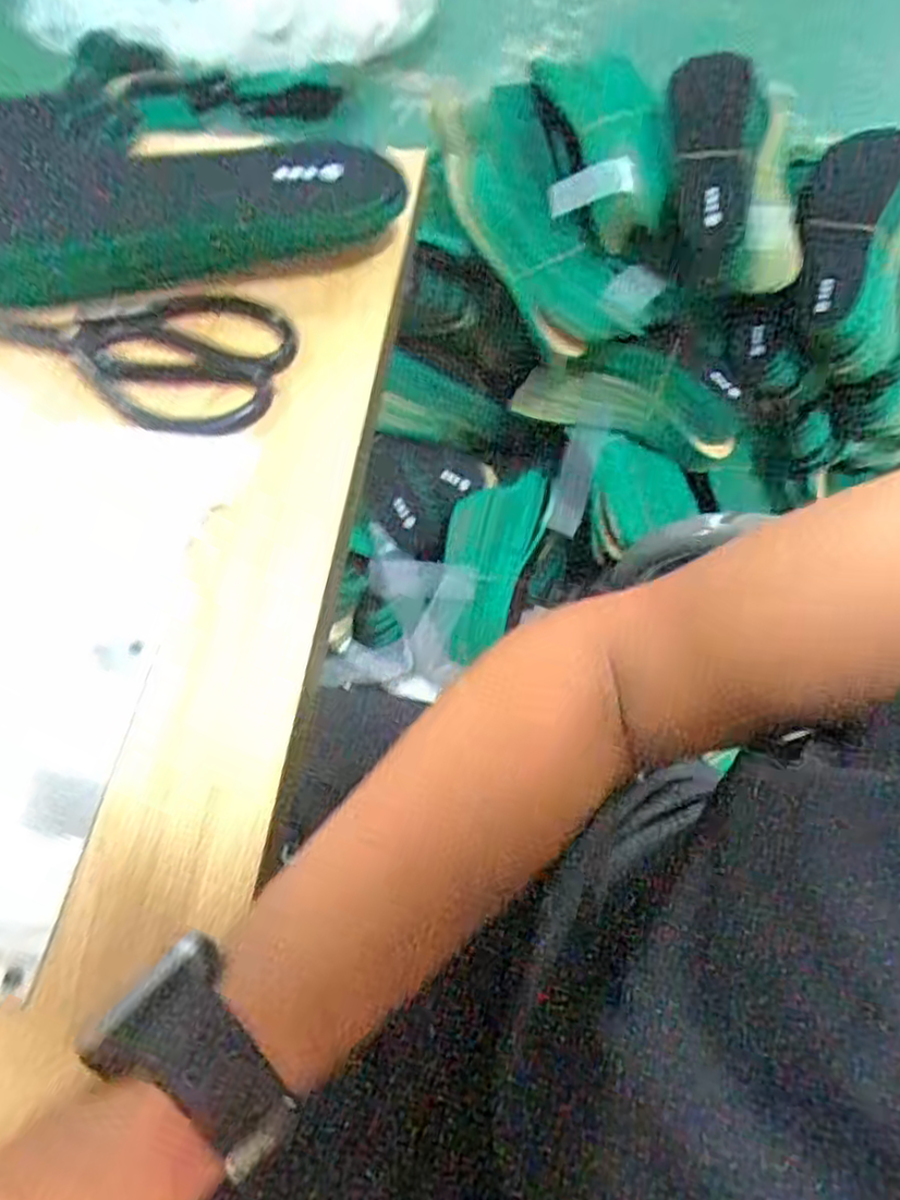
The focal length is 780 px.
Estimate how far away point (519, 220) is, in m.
0.80
